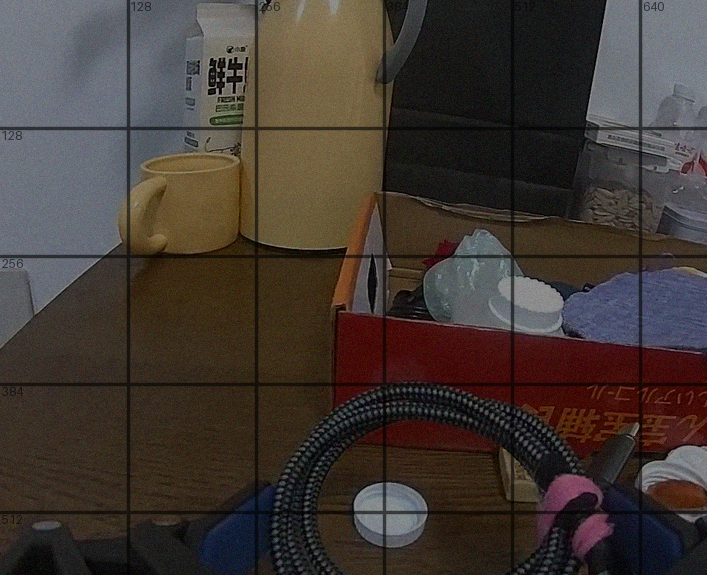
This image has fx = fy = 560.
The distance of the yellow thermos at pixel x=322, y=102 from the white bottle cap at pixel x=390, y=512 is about 35.9 cm.
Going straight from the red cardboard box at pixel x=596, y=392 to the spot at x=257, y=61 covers 39.7 cm.
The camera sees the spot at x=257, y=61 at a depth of 46.7 cm.
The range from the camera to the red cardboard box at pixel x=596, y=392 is 23.8 cm.
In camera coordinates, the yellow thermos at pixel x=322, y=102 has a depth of 46.4 cm.
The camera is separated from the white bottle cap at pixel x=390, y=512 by 21.1 cm.
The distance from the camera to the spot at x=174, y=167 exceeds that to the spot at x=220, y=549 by 42.3 cm.
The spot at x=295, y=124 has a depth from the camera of 47.1 cm.
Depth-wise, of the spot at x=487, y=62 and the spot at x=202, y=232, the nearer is the spot at x=202, y=232.
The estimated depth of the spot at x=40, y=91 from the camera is 73.1 cm.
